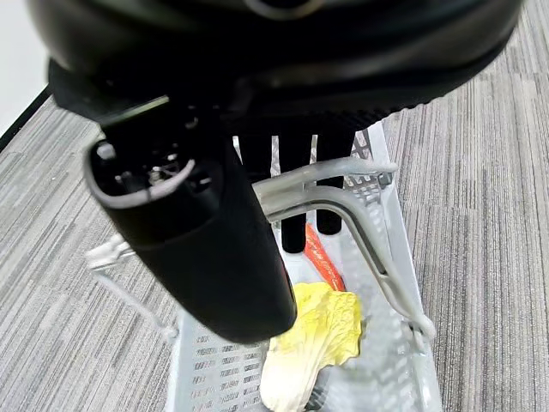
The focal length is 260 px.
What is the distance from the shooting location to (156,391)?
61.5 cm

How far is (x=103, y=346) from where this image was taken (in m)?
0.725

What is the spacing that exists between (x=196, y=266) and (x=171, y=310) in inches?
29.24

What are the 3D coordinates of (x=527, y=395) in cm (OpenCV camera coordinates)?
(43.8, 31.2, 43.3)

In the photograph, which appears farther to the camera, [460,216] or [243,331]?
[460,216]

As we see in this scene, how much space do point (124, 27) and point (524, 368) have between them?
2.278 ft

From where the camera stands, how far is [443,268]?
0.570 meters

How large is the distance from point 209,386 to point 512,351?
54.4 cm

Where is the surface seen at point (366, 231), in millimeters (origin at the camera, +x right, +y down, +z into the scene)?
(43, 8, 120)

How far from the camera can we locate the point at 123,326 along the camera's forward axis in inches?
29.04

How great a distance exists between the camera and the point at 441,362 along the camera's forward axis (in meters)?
0.492

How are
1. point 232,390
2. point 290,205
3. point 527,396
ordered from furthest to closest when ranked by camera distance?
point 527,396, point 232,390, point 290,205

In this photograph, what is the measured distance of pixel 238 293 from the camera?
69 millimetres

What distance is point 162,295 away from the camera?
29.33 inches

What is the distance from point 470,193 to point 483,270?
19.3 centimetres

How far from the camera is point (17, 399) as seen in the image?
721mm

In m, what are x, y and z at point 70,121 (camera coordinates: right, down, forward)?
(-1.234, -0.565, 1.572)

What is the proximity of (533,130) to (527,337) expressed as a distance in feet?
1.706

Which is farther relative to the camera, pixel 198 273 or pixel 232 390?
pixel 232 390

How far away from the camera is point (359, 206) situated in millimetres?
108

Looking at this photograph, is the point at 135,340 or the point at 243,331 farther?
the point at 135,340

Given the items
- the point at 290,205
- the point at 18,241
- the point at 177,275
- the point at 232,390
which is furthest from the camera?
the point at 18,241

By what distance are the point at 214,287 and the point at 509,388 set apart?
64.0 cm
